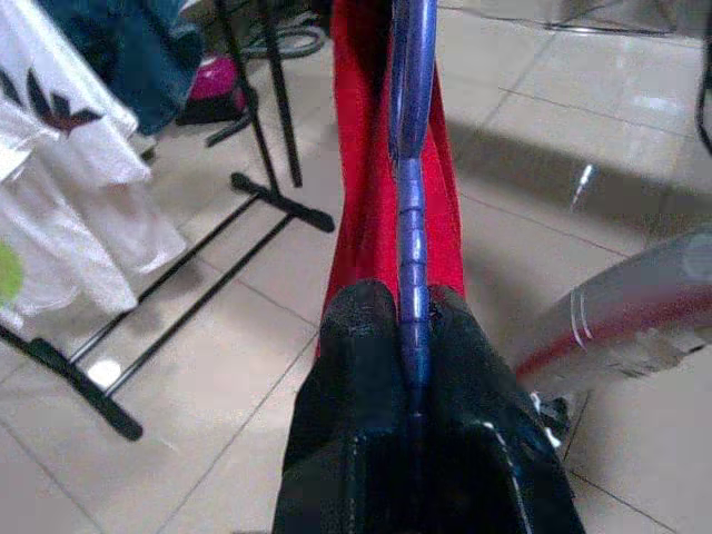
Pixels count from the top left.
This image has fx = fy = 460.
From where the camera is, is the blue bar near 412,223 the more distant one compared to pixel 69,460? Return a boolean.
false

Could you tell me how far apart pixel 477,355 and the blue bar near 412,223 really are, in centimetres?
2.6 centimetres

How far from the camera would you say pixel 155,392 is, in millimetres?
936 millimetres

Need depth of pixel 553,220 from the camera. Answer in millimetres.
1169 millimetres

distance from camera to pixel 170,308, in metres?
1.065 metres

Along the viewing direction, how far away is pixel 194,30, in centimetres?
65.2 centimetres

